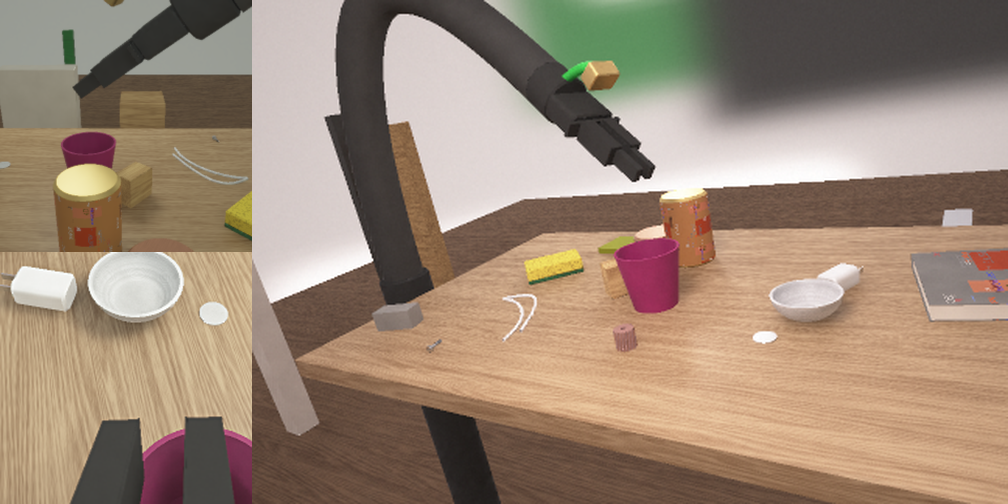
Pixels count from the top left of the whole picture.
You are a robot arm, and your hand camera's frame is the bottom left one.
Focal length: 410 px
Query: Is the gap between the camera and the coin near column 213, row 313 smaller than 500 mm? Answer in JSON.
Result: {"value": true}
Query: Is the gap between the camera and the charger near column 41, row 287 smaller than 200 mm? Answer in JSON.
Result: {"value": false}
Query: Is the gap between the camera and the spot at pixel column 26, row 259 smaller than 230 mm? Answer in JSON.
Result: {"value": false}
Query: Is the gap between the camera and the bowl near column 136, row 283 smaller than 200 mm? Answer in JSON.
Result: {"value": false}
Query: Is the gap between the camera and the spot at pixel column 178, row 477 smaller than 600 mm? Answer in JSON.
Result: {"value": true}
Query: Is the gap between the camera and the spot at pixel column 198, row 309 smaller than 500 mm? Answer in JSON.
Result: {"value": true}
